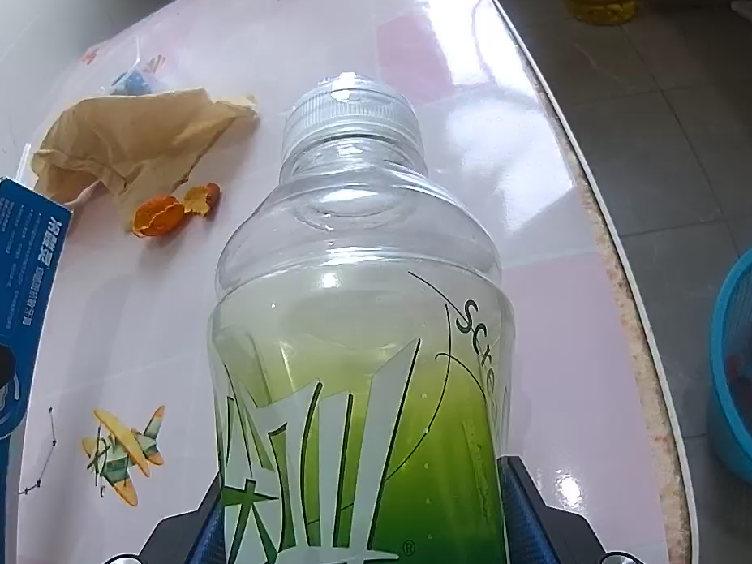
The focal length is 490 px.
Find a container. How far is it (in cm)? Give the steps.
Position in the image: (361, 325)
Edges: (223, 485), (495, 468)
Size in the image = √((495 - 223)² + (485 - 468)²) = 273 px
Actual size ≈ 5.3 cm
Depth = focal length × actual size / size in the image = 490 × 5.3 / 273 = 9.5 cm
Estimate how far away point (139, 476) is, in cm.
22.1
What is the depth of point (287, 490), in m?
0.084
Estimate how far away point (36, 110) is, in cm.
54.3
